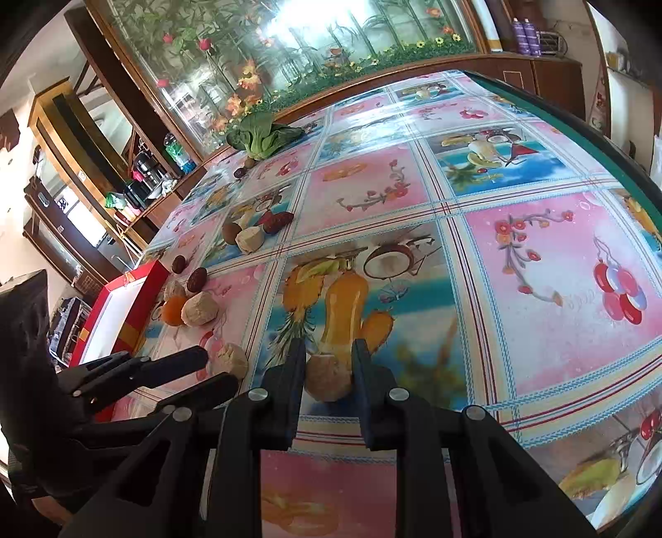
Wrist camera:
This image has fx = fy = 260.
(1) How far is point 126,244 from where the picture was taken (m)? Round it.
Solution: 1.67 m.
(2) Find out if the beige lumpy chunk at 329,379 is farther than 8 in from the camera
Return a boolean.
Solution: False
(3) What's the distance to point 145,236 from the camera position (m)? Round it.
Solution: 1.75 m.
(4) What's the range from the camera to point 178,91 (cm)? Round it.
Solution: 99 cm.
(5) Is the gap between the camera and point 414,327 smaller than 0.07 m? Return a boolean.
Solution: False
